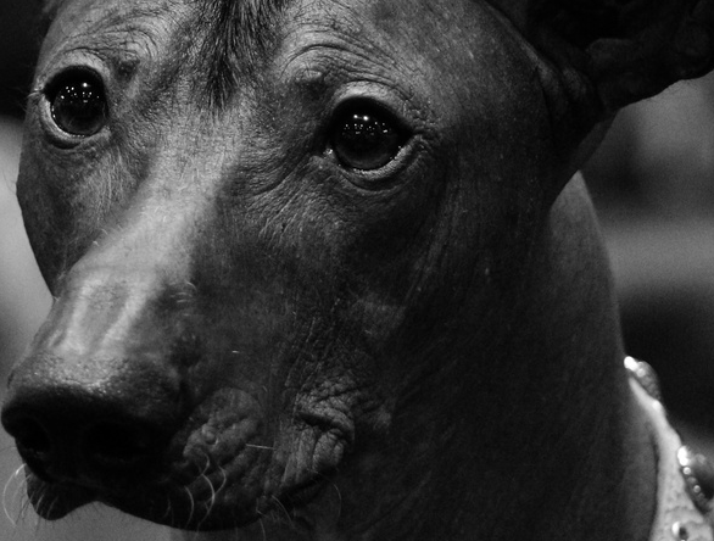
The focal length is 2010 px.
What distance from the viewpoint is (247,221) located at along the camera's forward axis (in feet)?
3.23

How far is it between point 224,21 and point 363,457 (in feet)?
0.78

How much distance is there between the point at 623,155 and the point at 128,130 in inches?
205

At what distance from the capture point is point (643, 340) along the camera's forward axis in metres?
2.96

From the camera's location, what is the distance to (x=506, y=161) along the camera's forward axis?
1.07 m

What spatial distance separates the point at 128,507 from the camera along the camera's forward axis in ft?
3.11

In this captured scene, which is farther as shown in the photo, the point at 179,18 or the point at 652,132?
the point at 652,132

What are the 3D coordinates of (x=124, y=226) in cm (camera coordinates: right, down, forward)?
(-11, -2, 98)

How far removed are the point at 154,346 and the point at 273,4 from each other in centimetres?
22

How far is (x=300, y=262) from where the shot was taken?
1.00m

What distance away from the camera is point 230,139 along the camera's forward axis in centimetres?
101

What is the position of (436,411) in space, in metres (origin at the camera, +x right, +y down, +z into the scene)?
(0.04, 0.07, 1.08)

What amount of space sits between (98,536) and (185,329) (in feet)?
10.3

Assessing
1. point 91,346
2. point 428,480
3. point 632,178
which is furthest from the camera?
point 632,178

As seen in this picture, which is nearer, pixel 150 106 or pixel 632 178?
pixel 150 106

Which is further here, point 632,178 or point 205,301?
point 632,178

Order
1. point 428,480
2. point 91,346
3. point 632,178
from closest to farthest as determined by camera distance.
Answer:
1. point 91,346
2. point 428,480
3. point 632,178

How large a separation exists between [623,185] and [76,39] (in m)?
5.19

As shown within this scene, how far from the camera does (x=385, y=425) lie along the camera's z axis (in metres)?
1.03

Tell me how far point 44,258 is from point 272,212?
0.17m

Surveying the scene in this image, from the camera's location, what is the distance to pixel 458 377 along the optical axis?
1086 mm

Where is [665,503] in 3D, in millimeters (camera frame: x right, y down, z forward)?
(183, 137, 1201)

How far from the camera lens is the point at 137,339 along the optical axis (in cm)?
92
